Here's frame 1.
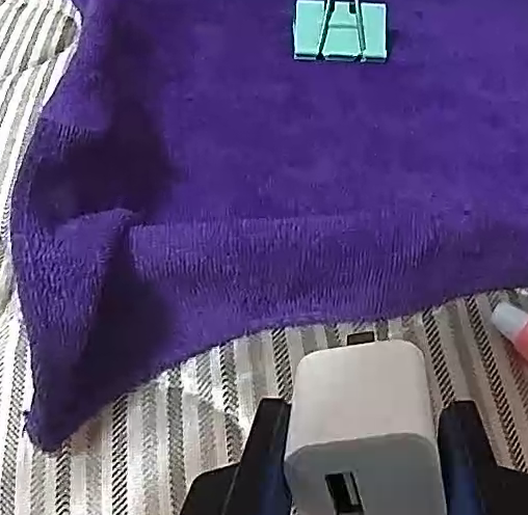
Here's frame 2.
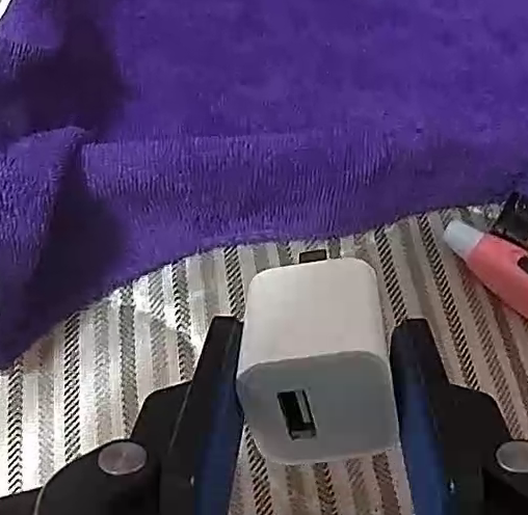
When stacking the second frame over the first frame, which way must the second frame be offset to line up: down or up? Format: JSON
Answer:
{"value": "down"}
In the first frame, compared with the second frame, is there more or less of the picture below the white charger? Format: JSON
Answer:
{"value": "less"}
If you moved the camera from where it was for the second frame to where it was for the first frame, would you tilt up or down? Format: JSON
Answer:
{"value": "up"}
